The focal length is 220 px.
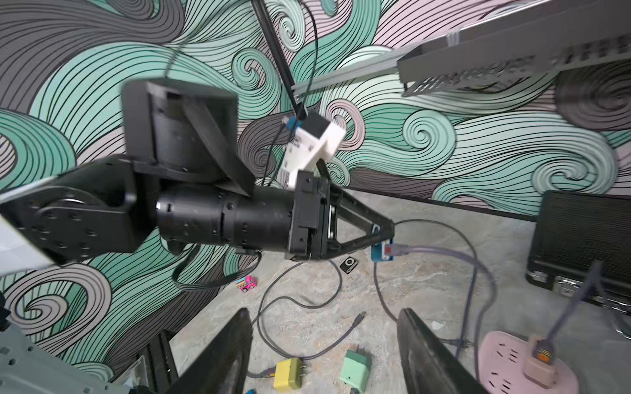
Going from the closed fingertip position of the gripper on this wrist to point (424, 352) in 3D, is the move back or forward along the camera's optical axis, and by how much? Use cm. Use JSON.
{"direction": "back", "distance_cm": 2.4}

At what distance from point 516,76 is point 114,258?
0.875 m

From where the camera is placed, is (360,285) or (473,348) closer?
(473,348)

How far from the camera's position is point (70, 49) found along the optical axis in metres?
0.452

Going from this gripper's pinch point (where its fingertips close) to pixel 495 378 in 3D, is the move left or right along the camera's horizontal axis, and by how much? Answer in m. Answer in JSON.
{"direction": "right", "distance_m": 0.238}

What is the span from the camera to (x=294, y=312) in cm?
53.2

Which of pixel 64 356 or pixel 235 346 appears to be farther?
pixel 64 356

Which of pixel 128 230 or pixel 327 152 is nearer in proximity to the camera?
pixel 128 230

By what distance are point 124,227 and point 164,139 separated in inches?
2.43

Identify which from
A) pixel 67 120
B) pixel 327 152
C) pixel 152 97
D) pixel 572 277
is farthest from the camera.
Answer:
pixel 67 120

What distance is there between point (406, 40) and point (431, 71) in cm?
19.2

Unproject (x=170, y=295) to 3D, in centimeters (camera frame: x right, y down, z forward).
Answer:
(-44.1, 27.5, 64.7)

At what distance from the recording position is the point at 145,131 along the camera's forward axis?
14.7 cm

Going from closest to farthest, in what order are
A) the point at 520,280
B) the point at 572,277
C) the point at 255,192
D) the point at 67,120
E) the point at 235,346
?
the point at 235,346, the point at 255,192, the point at 572,277, the point at 520,280, the point at 67,120

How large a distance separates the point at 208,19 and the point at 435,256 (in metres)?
0.821

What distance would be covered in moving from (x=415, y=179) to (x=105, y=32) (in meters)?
0.842

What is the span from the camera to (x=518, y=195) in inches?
20.91

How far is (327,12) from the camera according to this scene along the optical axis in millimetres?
574

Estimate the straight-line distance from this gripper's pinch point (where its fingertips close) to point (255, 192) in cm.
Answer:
11.8

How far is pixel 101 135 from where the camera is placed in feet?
1.642

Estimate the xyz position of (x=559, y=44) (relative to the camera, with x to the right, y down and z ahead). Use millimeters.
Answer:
(280, -166, 260)

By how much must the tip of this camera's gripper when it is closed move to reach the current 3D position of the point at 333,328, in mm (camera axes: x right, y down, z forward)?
(25, 213, 372)

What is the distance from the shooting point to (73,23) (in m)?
0.449

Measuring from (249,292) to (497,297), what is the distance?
0.587 meters

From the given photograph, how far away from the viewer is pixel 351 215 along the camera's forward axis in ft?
0.716

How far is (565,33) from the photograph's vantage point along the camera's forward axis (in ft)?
0.827

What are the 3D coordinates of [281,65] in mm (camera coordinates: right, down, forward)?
(-134, -406, 748)
